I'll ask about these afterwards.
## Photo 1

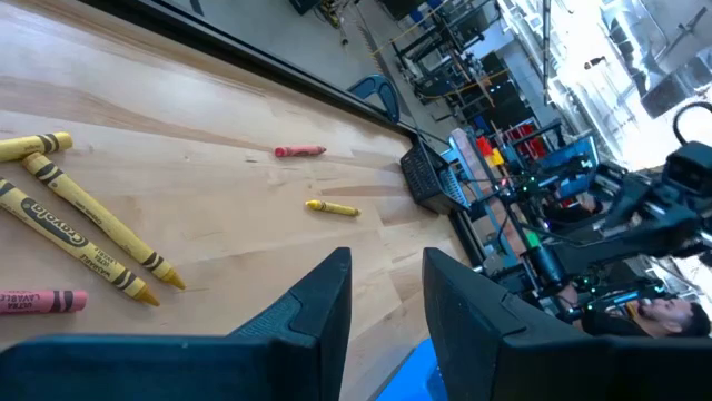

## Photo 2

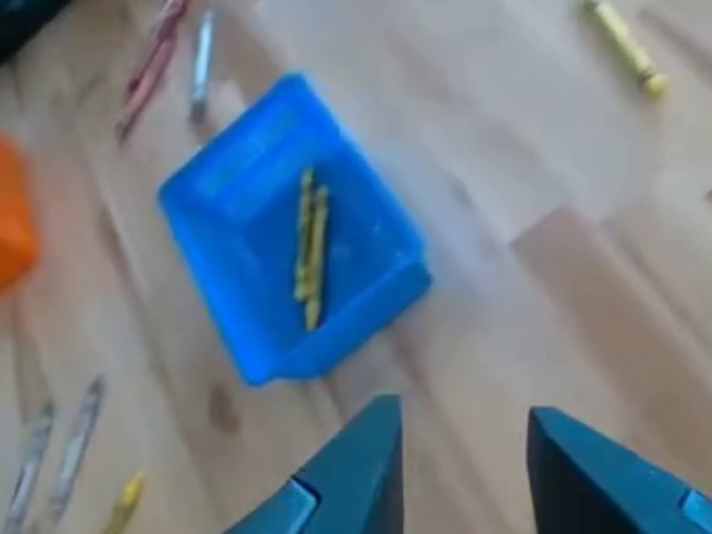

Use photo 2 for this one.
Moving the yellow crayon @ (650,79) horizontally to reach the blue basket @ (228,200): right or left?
Left

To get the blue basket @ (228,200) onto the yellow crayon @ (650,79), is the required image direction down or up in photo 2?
Up

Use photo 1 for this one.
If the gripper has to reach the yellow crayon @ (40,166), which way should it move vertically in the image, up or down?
Up

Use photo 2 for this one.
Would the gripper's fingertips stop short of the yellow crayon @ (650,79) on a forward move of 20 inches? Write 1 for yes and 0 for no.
0

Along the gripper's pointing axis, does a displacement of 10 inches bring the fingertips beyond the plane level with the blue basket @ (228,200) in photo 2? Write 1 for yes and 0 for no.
0

